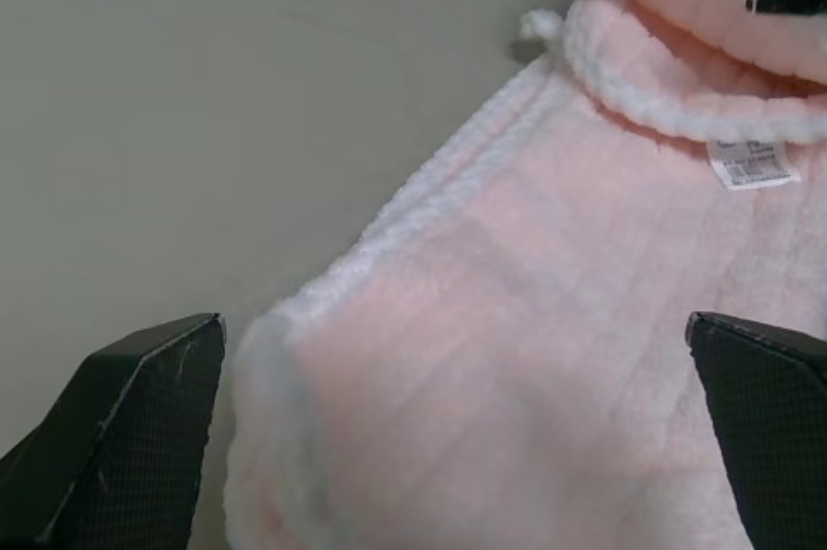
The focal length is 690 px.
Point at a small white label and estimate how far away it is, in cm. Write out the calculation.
Position in the image: (751, 168)
Opposite edges: (711, 165), (786, 165)
Apparent size = 786 - 711 = 75 px
Actual size ~ 2.5 cm
Distance = focal length * actual size / apparent size = 690 * 2.5 / 75 = 23.0 cm
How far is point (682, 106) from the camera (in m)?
0.224
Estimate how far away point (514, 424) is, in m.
0.145
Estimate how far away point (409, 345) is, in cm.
15.4
